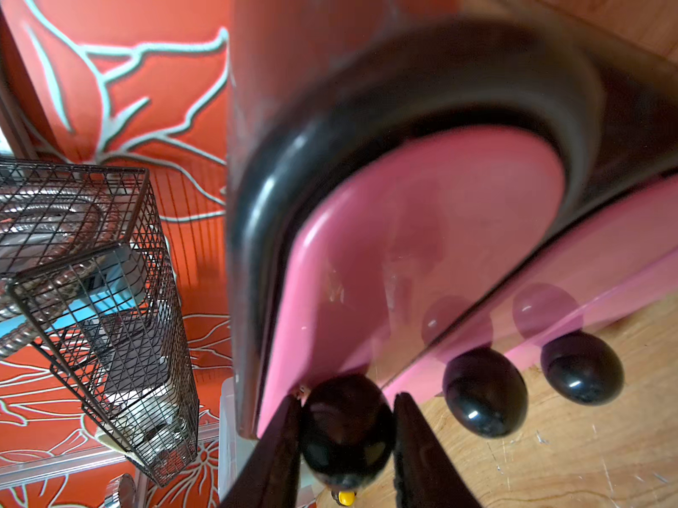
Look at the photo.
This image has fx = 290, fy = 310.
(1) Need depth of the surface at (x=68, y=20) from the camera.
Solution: The depth is 23.4 centimeters.
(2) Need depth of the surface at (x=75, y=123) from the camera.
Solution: The depth is 28.1 centimeters.
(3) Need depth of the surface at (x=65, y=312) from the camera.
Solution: The depth is 22.2 centimeters.
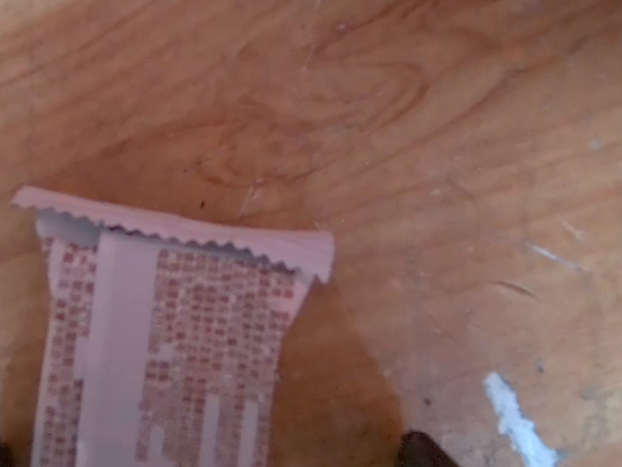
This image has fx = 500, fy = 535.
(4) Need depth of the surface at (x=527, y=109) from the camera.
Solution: The depth is 10.5 centimeters.
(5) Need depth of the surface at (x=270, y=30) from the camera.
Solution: The depth is 9.3 centimeters.
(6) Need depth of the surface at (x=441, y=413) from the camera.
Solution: The depth is 11.0 centimeters.
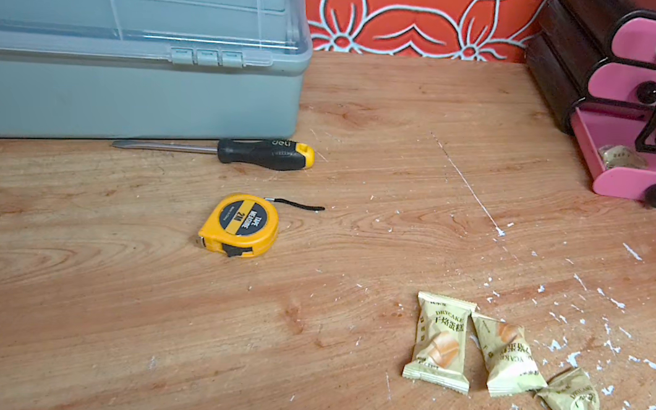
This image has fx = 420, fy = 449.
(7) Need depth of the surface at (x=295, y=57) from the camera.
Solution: The depth is 42.1 centimeters.
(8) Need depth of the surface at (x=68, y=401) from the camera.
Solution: The depth is 31.3 centimeters.
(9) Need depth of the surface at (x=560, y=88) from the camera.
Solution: The depth is 59.8 centimeters.
